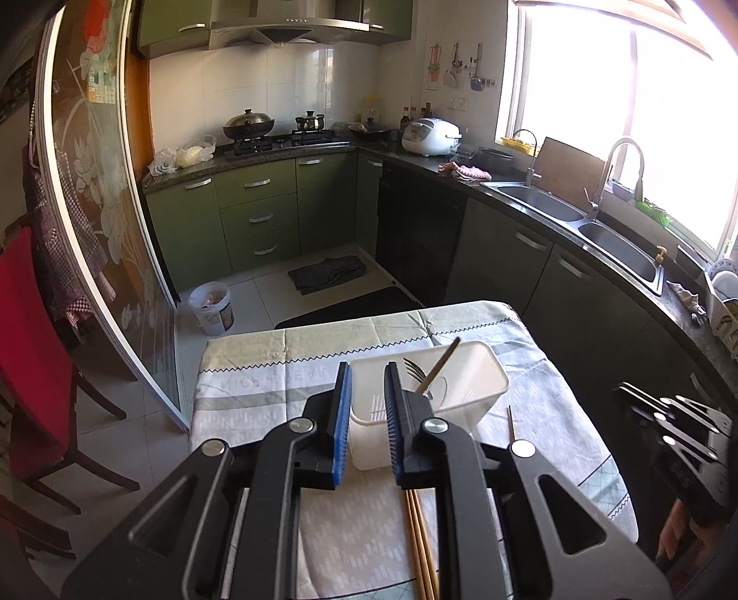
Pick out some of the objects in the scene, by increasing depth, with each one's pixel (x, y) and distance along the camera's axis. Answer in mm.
- metal fork: [414, 370]; 256 mm
- wooden cutting board: [565, 170]; 992 mm
- pink cloth: [451, 169]; 1036 mm
- stainless steel sink: [541, 201]; 1055 mm
- white rice cooker: [425, 137]; 1276 mm
- metal cooking pot: [249, 124]; 1280 mm
- white plastic bucket: [211, 303]; 1413 mm
- metal cooking pot: [311, 122]; 1538 mm
- metal cooking pot: [370, 130]; 1592 mm
- dark floor mat: [391, 299]; 1648 mm

